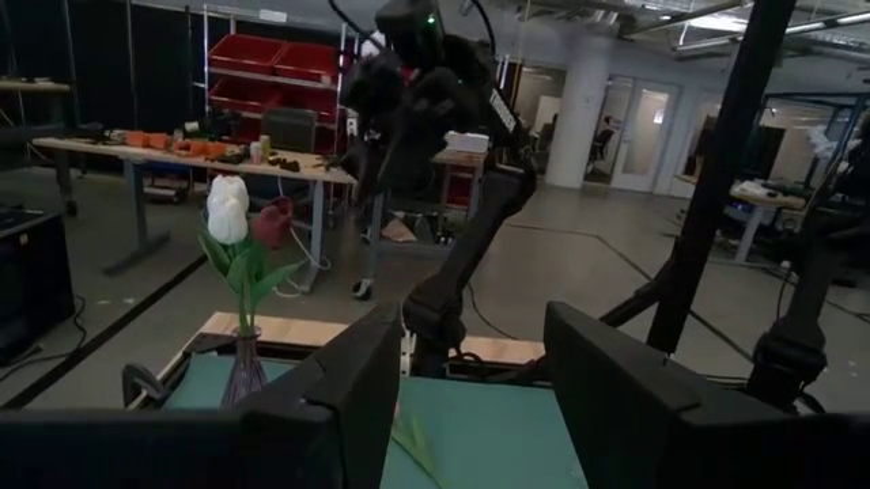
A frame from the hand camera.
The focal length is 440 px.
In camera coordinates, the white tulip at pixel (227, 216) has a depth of 41.3 cm.
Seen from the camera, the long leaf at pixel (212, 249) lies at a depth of 44.5 cm.
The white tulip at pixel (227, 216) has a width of 3.4 cm.
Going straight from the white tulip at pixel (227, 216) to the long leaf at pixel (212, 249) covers 5.4 cm.
